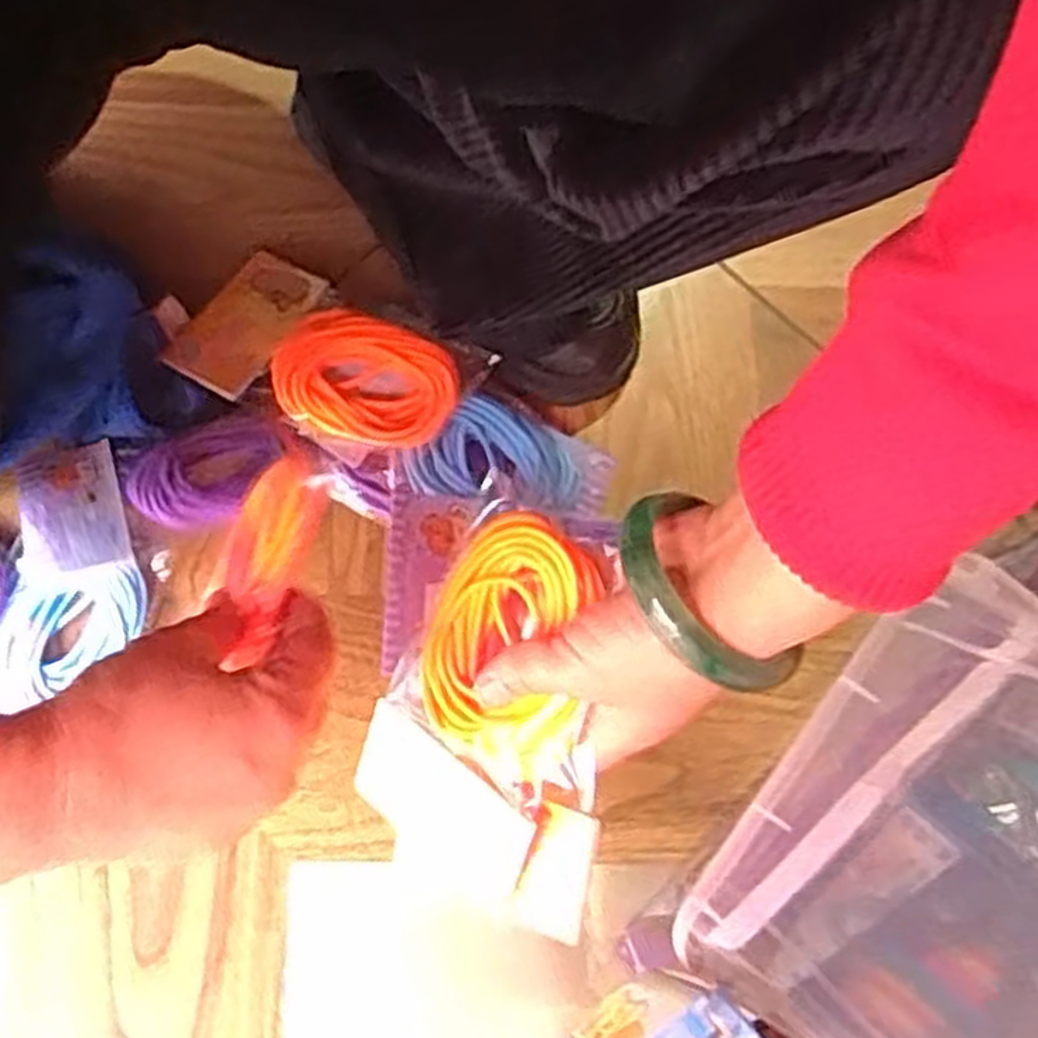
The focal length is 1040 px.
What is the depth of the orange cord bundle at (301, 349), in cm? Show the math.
Edges: (206, 306), (446, 424)
Real size: about 14.1 cm
Size in pixels = sqrt((446 - 206)^2 + (424 - 306)^2) = 267 px
Depth = focal length * real size / size in pixels = 1040 * 14.1 / 267 = 54.9 cm
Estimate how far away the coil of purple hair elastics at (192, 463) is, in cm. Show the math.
Edges: (125, 502), (283, 441)
Real size: about 8.5 cm
Size in pixels = sqrt((283 - 125)^2 + (502 - 441)^2) = 169 px
Depth = focal length * real size / size in pixels = 1040 * 8.5 / 169 = 52.3 cm
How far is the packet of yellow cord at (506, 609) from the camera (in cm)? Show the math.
Edges: (535, 513), (493, 783)
Real size: about 10.9 cm
Size in pixels = sqrt((535 - 493)^2 + (783 - 513)^2) = 273 px
Depth = focal length * real size / size in pixels = 1040 * 10.9 / 273 = 41.5 cm
